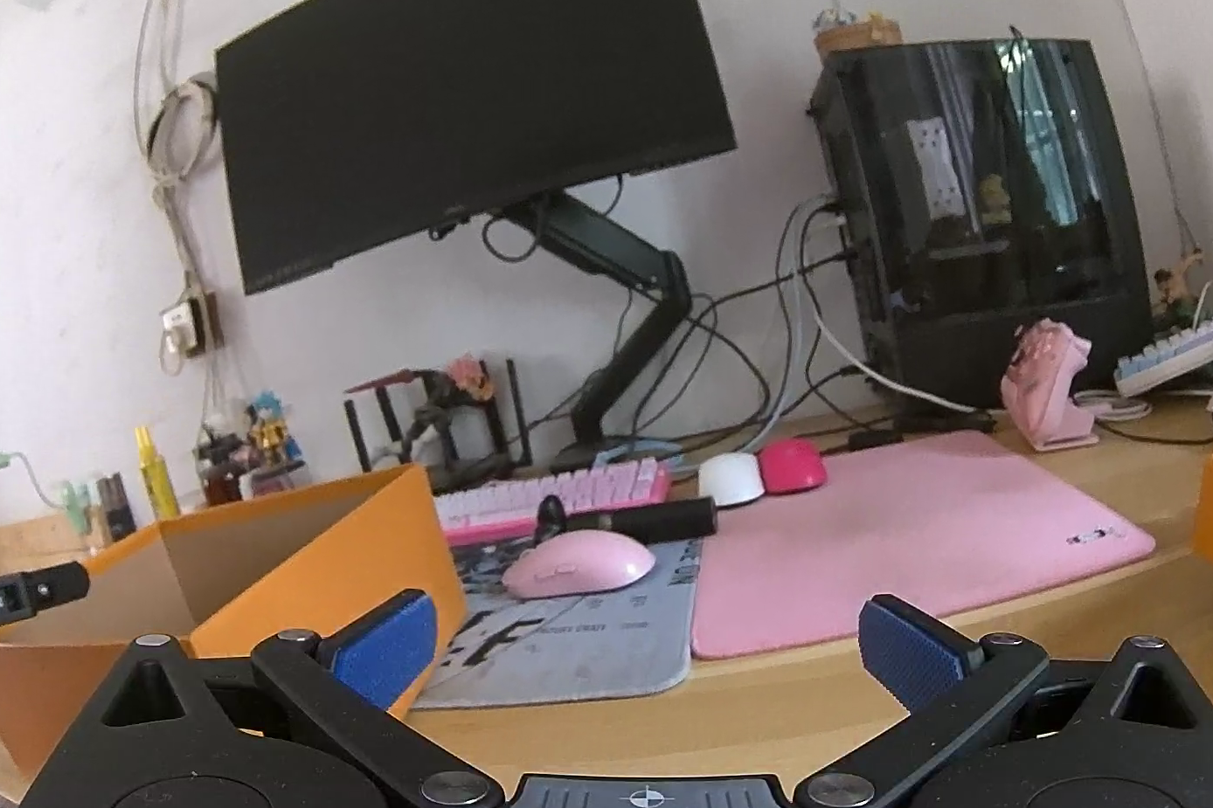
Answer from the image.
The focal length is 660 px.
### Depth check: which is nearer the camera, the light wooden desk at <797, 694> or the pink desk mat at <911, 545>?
the light wooden desk

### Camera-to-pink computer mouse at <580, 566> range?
44.2 centimeters

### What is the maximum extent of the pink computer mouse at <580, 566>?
10.8 centimeters

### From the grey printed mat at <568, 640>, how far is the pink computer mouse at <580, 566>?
7.0 centimeters

